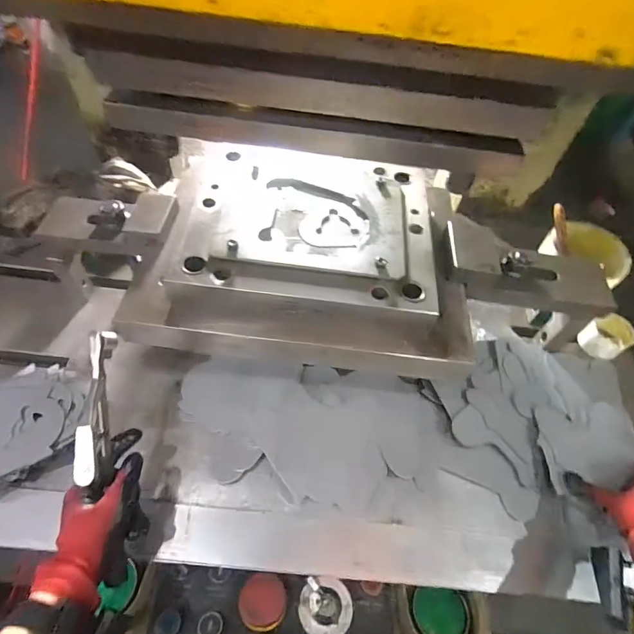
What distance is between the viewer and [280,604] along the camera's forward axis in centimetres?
51.3

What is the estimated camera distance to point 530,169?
2.626ft

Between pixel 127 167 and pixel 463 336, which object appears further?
pixel 127 167

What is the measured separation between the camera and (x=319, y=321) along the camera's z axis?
49.9 cm

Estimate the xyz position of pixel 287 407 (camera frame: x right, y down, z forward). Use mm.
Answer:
(-42, 130, 585)

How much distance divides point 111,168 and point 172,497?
0.563 m

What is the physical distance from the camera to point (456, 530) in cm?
52.4

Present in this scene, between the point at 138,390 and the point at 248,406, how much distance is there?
0.529ft

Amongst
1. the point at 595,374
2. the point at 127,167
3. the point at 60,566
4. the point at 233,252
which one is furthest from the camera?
the point at 127,167

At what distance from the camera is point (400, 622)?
52.9 centimetres

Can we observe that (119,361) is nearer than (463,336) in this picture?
No

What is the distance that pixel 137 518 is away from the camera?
43.8 centimetres

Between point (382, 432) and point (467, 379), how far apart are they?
16.1cm

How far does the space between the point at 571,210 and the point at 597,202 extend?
114 mm

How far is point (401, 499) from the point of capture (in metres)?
0.535

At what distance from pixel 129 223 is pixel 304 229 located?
9.43 inches

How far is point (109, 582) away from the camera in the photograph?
42.7cm

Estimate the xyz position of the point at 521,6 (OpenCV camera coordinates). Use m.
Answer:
(0.080, -0.122, 0.161)

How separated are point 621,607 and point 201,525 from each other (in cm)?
45.7

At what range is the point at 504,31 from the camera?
6.58 inches

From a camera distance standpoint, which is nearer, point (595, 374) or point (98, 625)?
point (98, 625)

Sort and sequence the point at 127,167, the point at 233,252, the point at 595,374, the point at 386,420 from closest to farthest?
the point at 233,252, the point at 386,420, the point at 595,374, the point at 127,167

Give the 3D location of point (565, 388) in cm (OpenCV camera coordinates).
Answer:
(38.3, 11.0, 63.3)
